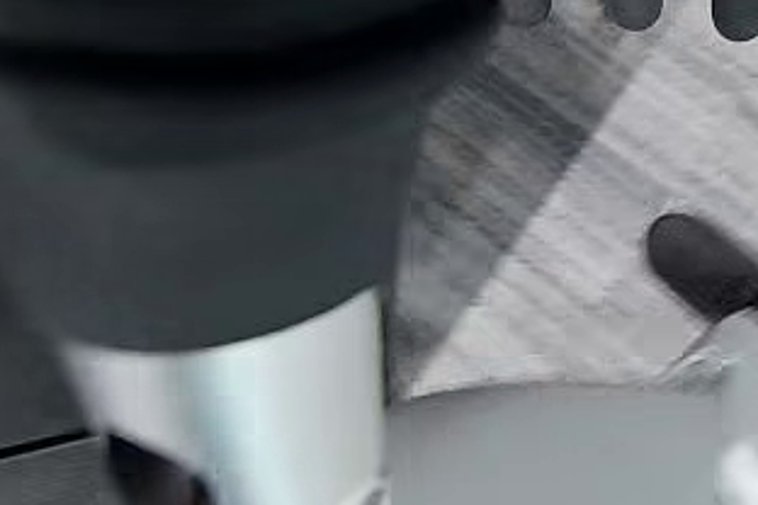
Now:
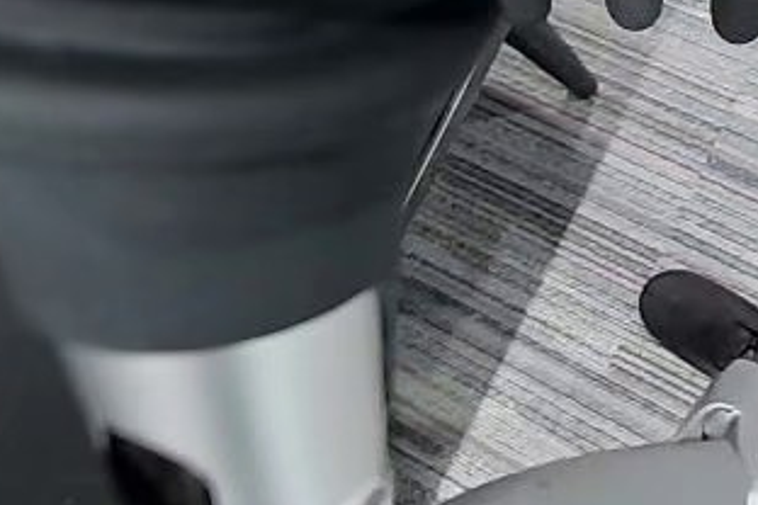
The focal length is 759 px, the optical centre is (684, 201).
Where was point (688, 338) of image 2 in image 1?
[688, 284]
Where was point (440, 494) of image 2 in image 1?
[413, 391]
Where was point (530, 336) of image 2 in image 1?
[524, 253]
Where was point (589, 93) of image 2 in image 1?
hidden
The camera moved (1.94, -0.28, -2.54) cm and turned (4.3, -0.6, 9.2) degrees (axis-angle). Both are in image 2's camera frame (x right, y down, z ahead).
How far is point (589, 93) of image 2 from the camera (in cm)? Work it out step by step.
In image 1: hidden, so can't triangulate
Estimated depth ≈ 64.2 cm
